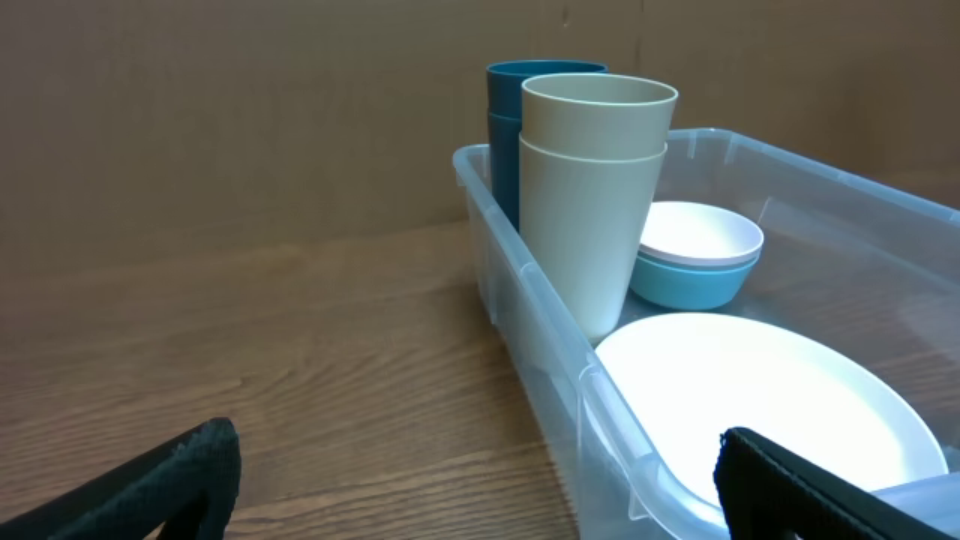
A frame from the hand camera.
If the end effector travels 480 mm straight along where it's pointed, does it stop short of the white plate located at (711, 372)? nope
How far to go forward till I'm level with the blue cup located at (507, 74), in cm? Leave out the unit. 30.0
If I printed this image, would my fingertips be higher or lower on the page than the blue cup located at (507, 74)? lower
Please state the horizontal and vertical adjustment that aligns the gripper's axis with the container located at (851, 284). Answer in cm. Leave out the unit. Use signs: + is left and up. [-28.1, -9.8]
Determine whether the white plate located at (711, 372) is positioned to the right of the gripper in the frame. yep
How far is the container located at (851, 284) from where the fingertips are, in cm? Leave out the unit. 39.3
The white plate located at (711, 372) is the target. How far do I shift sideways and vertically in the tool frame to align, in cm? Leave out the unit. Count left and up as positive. [-15.7, -13.6]
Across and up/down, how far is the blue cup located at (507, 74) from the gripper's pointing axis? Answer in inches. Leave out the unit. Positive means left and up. [-0.7, 1.8]
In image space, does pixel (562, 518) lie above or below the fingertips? below
